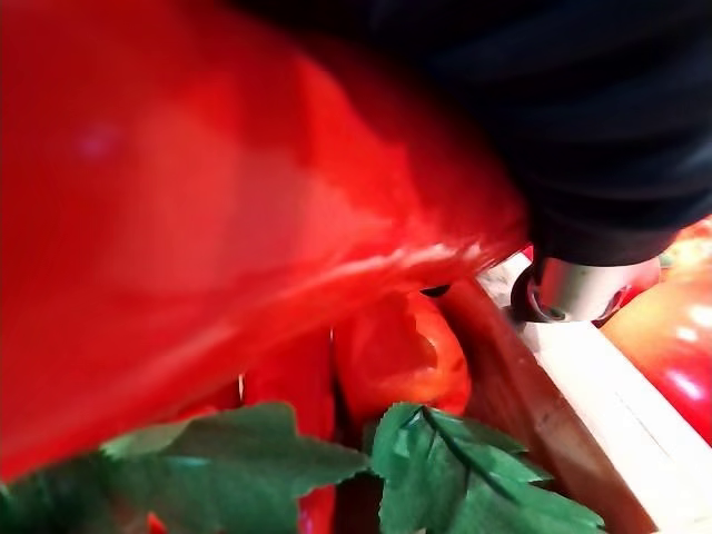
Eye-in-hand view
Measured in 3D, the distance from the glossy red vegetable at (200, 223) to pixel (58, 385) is 3.0 cm.
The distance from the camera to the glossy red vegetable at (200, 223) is 5.0 cm.
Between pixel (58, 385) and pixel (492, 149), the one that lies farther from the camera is pixel (492, 149).
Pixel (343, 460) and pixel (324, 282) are 3.8 cm apart.
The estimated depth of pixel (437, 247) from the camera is 7.2 cm.
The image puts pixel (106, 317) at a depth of 4.6 cm.
